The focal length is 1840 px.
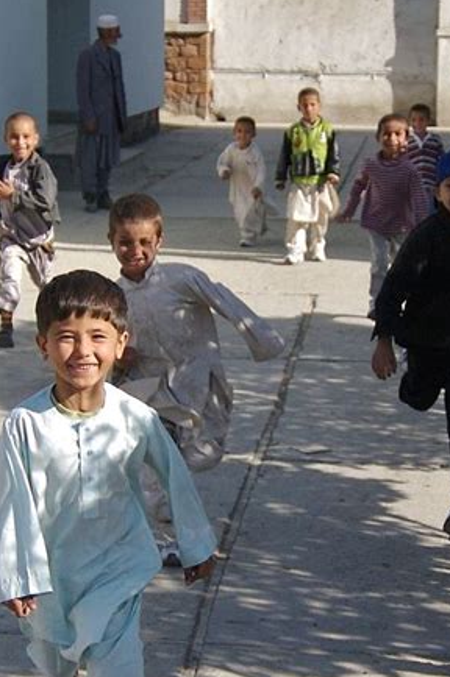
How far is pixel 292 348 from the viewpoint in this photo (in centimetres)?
1045

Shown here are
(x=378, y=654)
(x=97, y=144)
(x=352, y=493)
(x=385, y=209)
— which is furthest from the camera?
(x=97, y=144)

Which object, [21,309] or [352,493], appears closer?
[352,493]

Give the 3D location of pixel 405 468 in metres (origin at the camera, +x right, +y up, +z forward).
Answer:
(0.77, -0.56, 7.84)

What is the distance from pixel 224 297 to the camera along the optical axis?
19.9 ft

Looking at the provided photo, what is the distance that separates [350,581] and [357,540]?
51 cm

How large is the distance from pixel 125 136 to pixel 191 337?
59.5 feet

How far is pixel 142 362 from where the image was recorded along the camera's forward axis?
634 centimetres

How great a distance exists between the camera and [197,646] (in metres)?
5.55

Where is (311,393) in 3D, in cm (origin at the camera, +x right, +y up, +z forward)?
(44, -28, 930)

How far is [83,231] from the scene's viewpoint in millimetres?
15723

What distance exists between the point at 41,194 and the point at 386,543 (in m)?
4.28

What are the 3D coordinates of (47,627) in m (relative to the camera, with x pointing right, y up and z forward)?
(-0.42, -0.68, 4.33)

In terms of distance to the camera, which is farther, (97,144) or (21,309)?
(97,144)

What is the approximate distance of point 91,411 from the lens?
14.3 ft

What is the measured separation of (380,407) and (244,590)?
3.04m

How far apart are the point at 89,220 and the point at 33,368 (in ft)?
22.3

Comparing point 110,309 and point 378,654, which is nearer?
point 110,309

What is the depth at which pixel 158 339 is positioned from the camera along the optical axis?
6233 mm

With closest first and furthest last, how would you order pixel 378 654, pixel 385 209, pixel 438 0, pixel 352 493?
pixel 378 654 → pixel 352 493 → pixel 385 209 → pixel 438 0

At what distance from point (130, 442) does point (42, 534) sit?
0.99 ft

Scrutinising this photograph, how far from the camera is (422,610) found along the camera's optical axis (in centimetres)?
596

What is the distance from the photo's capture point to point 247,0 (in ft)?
113
